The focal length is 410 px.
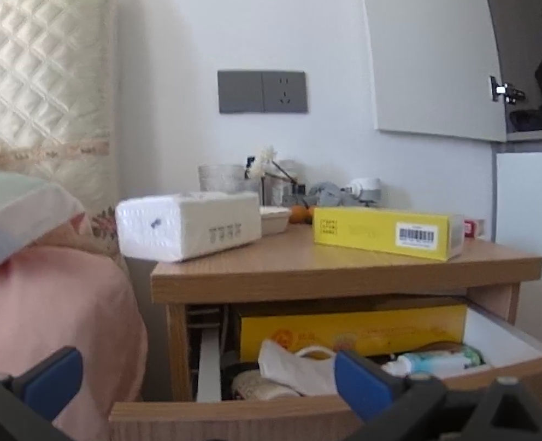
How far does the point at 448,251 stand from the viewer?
1.146 ft

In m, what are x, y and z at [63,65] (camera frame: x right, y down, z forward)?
(-0.326, -0.262, 0.563)

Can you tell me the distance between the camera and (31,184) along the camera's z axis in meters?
0.40

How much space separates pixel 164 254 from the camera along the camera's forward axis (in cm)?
35.5

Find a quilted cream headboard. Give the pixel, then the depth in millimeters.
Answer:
(36,75), 551 millimeters

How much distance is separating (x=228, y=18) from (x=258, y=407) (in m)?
0.74

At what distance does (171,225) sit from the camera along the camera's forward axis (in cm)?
35.0

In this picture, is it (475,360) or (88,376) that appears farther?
(475,360)

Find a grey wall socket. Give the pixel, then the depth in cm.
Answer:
[263,91], 75.4 cm

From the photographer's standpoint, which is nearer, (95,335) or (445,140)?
(95,335)

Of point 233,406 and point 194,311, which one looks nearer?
point 233,406

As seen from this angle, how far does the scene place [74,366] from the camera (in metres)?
0.11

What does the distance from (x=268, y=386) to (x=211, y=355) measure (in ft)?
0.19

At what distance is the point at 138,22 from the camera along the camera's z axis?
2.289 feet

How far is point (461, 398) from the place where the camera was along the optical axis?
0.09 metres

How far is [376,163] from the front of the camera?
2.654 ft

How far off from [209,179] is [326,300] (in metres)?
0.31

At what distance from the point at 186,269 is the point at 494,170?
2.707 ft

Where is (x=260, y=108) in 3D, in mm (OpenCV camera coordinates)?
(-17, -215, 756)
